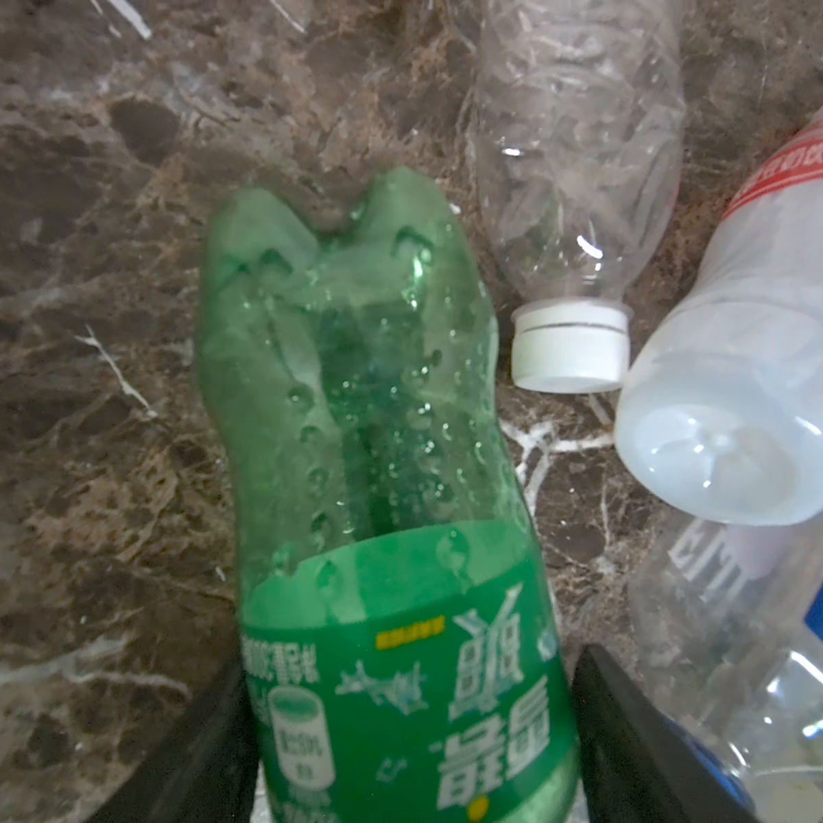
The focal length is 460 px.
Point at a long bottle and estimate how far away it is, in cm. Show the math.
Pixel: (580, 87)
Opposite edges: (479, 196), (675, 196)
Size in pixels = 675 - 479 = 196 px
Physical size: about 5.5 cm
Depth = focal length * physical size / size in pixels = 460 * 5.5 / 196 = 12.9 cm
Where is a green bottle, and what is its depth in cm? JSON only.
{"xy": [402, 644], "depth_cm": 6.6}
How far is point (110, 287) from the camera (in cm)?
11.4
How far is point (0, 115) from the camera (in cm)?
11.1
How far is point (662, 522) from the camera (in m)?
0.159
